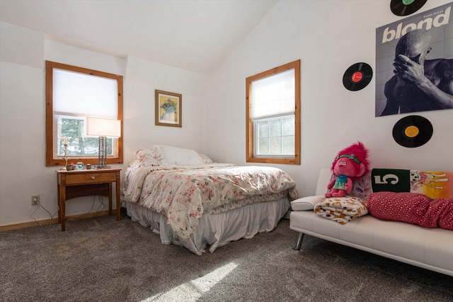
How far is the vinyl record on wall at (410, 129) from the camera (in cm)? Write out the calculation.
Opposite edges: (392, 131), (433, 131)
Actual size ≈ 37.5 cm
Size in the image = 433 - 392 = 41 px
Focal length ≈ 240 px
Distance = focal length × actual size / size in the image = 240 × 37.5 / 41 = 219.5 cm
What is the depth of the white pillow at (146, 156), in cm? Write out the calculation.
Opposite edges: (136, 157), (160, 157)
Actual size ≈ 33.5 cm
Size in the image = 160 - 136 = 24 px
Distance = focal length × actual size / size in the image = 240 × 33.5 / 24 = 335.0 cm
